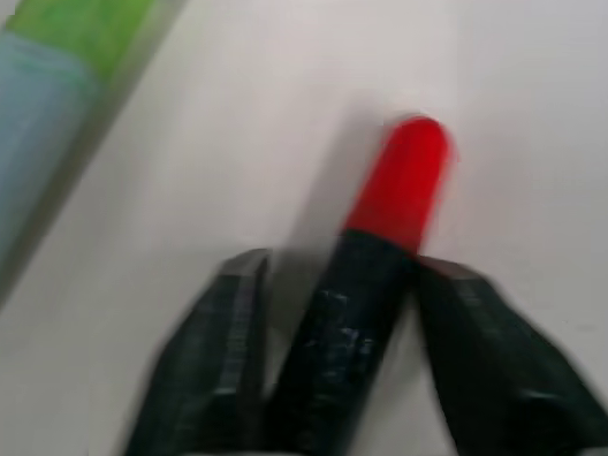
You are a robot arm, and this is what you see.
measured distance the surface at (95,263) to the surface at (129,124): 4 centimetres
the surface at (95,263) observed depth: 10 centimetres
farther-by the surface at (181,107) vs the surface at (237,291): 4 centimetres
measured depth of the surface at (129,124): 11 centimetres
